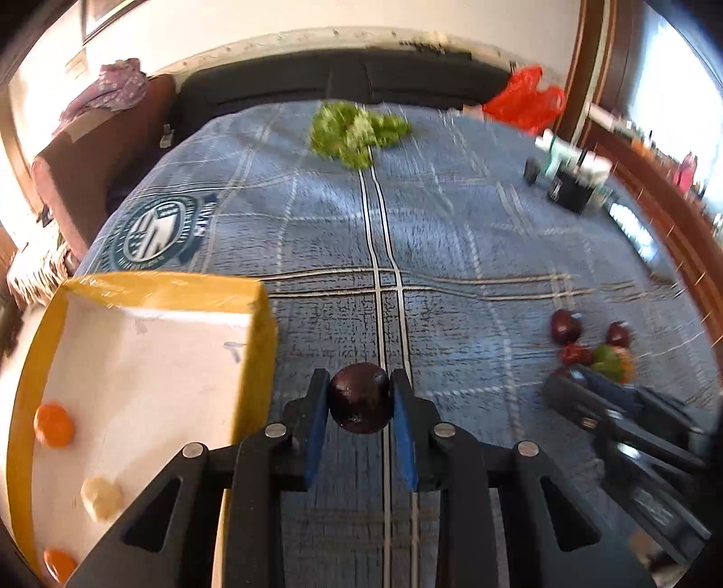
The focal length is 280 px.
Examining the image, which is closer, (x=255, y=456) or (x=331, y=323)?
(x=255, y=456)

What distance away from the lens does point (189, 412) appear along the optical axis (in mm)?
137

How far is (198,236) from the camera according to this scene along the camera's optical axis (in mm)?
220

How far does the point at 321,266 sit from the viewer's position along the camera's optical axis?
201 millimetres

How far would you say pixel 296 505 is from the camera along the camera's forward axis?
0.114 metres

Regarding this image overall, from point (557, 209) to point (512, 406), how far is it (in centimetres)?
24.6

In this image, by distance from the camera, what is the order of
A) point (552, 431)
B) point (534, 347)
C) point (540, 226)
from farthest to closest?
1. point (540, 226)
2. point (534, 347)
3. point (552, 431)

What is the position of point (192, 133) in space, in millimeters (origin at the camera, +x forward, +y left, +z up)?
(1031, 861, 875)

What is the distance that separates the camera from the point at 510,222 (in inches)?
9.52

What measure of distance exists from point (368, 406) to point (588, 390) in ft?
0.364

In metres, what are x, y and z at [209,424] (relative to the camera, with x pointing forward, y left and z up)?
(0.134, 0.088, -0.070)

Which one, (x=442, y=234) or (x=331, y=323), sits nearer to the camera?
(x=331, y=323)

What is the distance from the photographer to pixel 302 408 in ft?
0.308

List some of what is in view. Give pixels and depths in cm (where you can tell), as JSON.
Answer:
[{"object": "yellow box", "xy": [166, 291], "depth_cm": 15.4}, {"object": "dark plum", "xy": [360, 398], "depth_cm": 10.9}, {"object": "pale fruit", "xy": [102, 497]}]

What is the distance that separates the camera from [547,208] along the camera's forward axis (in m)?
0.250

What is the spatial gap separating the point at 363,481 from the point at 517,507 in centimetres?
9.2

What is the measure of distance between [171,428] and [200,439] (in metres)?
0.023

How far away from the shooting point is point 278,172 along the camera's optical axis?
0.921ft
